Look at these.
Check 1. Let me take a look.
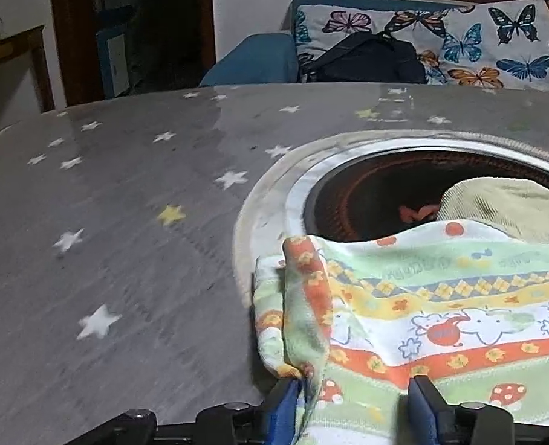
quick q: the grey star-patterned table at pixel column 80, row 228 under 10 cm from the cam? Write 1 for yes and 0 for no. 0
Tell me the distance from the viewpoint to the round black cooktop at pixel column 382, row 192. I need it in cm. approx. 30 cm
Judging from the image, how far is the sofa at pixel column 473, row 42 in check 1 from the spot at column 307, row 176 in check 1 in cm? approx. 159 cm
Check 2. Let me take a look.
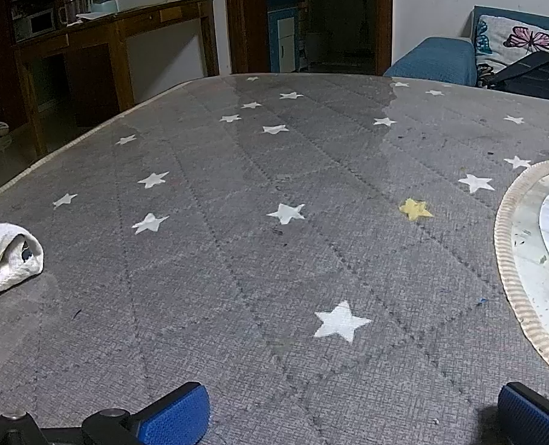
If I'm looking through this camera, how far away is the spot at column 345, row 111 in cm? approx. 43 cm
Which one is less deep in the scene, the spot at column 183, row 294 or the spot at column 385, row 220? the spot at column 183, row 294
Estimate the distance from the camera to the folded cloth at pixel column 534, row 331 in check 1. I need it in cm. approx. 15 cm
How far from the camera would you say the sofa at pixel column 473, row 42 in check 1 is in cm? approx. 155 cm
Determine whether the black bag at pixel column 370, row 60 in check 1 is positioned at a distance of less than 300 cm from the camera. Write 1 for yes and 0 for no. 1
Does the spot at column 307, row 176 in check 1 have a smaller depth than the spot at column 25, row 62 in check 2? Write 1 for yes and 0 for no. 1
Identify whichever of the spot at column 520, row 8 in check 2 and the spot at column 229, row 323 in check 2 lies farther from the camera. the spot at column 520, row 8 in check 2
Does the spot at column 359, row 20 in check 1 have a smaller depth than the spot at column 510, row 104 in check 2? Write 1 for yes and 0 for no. 0
